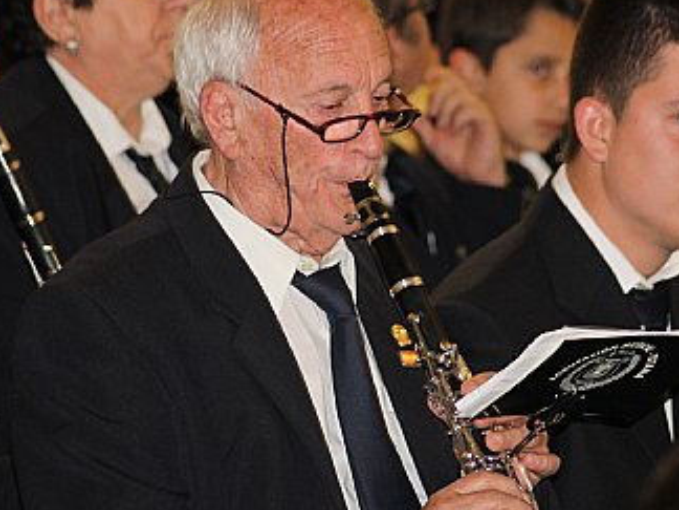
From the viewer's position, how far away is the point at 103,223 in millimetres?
9801

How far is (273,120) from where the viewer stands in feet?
23.5

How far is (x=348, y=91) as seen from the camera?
7.20 meters

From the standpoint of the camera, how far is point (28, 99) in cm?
1001

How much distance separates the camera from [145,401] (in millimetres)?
6537

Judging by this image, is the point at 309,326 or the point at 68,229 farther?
the point at 68,229

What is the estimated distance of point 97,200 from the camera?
9.84 m

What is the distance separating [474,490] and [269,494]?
0.42 metres

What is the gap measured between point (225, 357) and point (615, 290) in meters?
1.86

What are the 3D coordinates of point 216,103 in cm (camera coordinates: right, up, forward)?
(-21, 26, 724)

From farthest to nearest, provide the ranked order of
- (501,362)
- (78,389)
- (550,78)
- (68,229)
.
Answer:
(550,78) → (68,229) → (501,362) → (78,389)

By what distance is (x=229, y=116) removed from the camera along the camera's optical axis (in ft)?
23.7

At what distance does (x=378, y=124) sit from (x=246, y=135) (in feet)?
0.77

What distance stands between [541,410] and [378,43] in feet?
2.70

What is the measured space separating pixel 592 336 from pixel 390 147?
213 inches

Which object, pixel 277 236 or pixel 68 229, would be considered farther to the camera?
pixel 68 229

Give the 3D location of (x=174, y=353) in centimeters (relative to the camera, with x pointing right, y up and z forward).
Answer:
(-26, -16, 666)

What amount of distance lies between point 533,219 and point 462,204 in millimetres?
3471

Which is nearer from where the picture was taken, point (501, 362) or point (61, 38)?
point (501, 362)

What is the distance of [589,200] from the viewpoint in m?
8.66

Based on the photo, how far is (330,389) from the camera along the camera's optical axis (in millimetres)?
7039

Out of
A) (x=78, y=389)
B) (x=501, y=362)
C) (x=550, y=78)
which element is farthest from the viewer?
(x=550, y=78)

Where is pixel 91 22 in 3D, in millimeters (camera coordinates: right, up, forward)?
(-608, 569, 10306)
